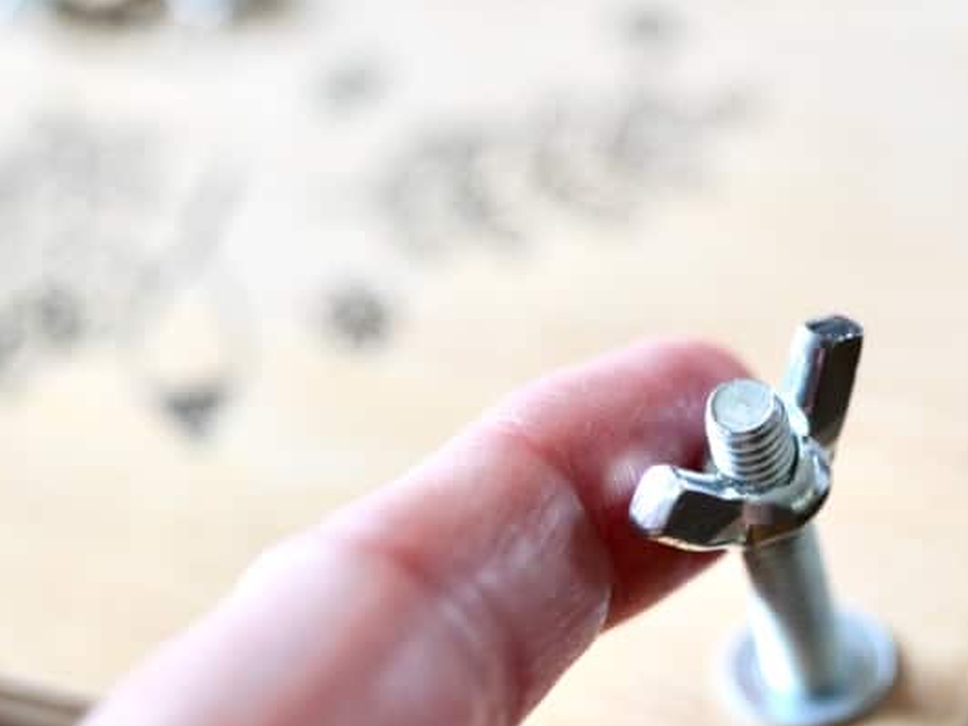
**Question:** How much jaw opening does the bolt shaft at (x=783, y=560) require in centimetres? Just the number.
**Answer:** 0.5

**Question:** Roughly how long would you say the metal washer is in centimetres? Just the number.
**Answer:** 1.4

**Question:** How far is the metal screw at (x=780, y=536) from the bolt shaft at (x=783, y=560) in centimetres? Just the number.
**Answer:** 0.9

